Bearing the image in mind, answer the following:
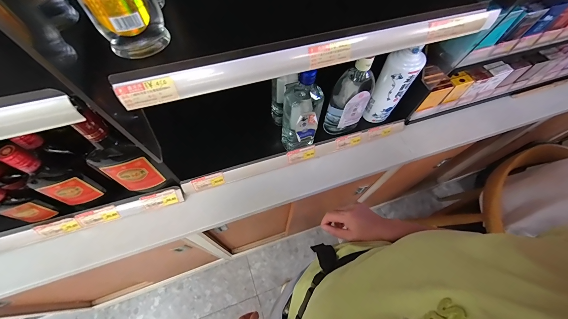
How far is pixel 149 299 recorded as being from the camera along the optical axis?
114.4cm

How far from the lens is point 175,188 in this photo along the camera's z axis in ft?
1.75

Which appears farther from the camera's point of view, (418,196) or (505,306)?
(418,196)

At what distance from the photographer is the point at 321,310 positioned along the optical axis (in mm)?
266

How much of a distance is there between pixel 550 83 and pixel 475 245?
932mm

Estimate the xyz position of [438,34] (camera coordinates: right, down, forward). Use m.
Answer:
(0.235, -0.191, 0.374)

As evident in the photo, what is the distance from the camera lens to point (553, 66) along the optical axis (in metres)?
0.69

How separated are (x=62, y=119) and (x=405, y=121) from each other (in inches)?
27.01

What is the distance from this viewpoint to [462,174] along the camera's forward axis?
147.5cm

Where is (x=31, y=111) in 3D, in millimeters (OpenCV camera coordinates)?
(-274, -52, 265)

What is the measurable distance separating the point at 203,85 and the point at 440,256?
333 mm

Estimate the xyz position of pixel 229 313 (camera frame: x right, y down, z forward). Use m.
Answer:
(-0.253, 0.716, 1.140)

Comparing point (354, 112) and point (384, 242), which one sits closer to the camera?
point (384, 242)

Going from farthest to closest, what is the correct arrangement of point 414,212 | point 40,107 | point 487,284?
point 414,212 > point 40,107 > point 487,284

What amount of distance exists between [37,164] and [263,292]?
42.54 inches

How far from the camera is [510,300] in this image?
0.18 m

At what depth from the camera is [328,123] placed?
2.003ft

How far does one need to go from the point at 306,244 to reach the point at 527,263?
114.4 cm

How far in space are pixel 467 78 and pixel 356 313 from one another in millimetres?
639

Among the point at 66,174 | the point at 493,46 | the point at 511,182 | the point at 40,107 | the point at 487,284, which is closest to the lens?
the point at 487,284

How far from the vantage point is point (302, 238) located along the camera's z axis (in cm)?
128.7

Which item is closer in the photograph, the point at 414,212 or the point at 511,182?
the point at 511,182

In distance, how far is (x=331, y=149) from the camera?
61.7 centimetres
